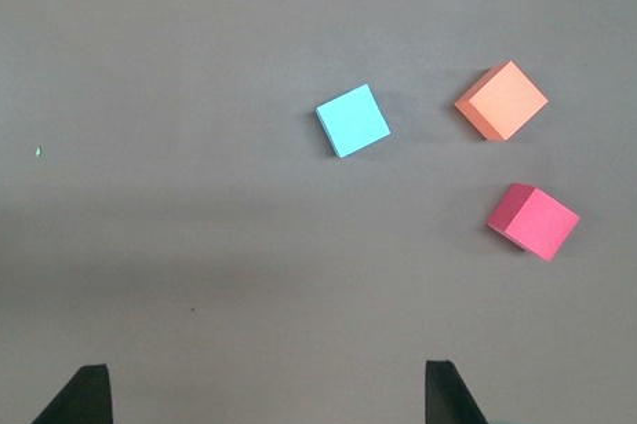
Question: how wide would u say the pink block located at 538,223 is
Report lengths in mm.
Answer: 78

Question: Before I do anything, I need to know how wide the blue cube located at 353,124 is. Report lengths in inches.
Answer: 2.4

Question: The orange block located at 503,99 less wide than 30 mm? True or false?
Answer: False.

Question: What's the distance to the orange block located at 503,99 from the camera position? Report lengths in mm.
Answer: 568

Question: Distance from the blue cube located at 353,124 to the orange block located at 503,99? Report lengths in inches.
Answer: 6.4

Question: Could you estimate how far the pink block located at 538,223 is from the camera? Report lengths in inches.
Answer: 22.8

